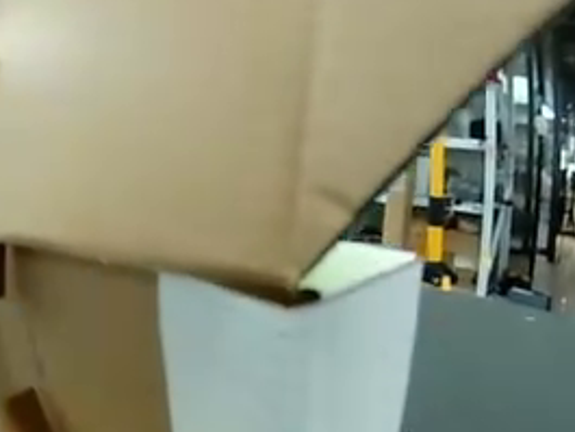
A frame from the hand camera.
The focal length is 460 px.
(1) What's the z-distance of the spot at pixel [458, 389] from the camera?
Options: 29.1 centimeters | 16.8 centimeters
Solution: 29.1 centimeters
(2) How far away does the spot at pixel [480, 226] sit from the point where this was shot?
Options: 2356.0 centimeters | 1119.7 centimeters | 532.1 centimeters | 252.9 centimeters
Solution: 252.9 centimeters
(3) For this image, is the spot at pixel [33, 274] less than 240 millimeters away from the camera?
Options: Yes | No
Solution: Yes
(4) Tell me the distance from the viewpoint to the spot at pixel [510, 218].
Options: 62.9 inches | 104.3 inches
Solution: 104.3 inches
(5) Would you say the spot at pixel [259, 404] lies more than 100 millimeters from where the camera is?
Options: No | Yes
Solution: No
